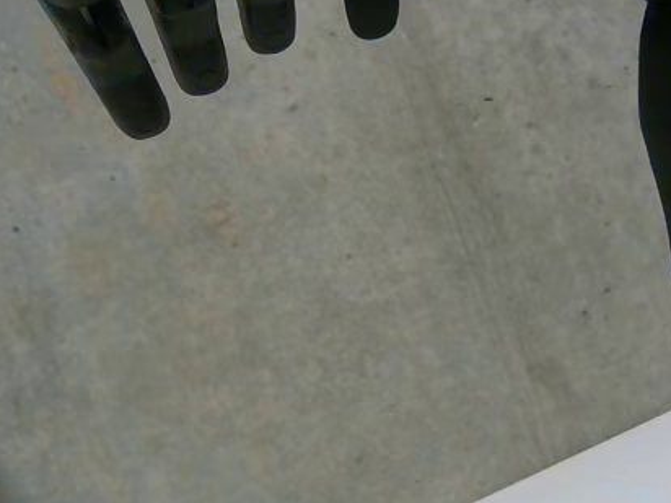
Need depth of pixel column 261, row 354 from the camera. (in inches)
That's 27.4 inches.

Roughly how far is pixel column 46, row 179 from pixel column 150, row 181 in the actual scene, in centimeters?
About 10.1 centimeters, straight-line.

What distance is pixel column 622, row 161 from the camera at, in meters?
Roughly 0.727 meters.

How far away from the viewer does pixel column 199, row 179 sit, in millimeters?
About 688 millimeters from the camera.

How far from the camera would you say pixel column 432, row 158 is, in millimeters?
Approximately 709 millimeters.

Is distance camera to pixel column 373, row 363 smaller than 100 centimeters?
yes

